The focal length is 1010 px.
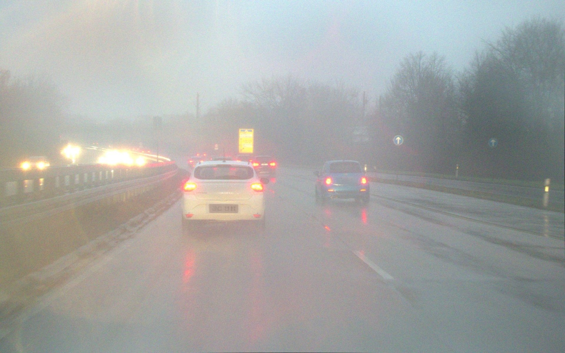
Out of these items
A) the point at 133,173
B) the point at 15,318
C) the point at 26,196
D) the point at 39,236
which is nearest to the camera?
the point at 15,318

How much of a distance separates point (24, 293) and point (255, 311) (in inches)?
335

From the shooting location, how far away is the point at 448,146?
206 ft

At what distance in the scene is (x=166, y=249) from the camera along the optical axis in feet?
63.5

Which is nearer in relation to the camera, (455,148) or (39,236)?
(39,236)

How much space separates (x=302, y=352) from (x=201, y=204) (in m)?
11.7

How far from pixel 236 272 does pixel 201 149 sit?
2.46 meters

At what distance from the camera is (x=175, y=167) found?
19558 millimetres

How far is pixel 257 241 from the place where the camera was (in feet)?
64.1

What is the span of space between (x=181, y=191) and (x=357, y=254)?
1421cm

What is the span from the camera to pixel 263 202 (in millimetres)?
19549

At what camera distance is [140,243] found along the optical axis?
759 inches

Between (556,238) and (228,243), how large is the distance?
1629 cm

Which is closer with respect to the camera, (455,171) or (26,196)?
(26,196)

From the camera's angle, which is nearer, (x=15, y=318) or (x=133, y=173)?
(x=15, y=318)

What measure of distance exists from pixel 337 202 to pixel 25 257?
19.1 m

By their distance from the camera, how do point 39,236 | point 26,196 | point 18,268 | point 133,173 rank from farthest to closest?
point 133,173, point 39,236, point 26,196, point 18,268

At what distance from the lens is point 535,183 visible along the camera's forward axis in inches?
1275

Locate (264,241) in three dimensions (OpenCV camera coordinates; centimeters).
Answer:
(-32, 132, 1946)

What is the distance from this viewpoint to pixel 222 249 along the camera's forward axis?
19.4 m

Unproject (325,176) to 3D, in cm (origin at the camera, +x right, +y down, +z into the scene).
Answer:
(144, 11, 3287)

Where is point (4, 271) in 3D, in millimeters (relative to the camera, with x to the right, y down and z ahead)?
(-3504, 1237, 12781)

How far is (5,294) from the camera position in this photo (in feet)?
36.2
